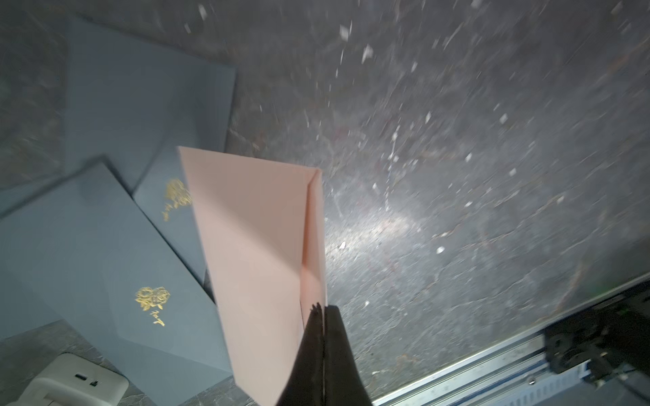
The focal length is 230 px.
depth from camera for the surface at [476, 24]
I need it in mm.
208 mm
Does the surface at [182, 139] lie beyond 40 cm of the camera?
no
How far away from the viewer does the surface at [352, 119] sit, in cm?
20.6 cm
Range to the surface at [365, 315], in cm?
25.1 cm
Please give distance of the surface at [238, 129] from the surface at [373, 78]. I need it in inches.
4.9 in
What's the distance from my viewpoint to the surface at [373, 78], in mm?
202 mm
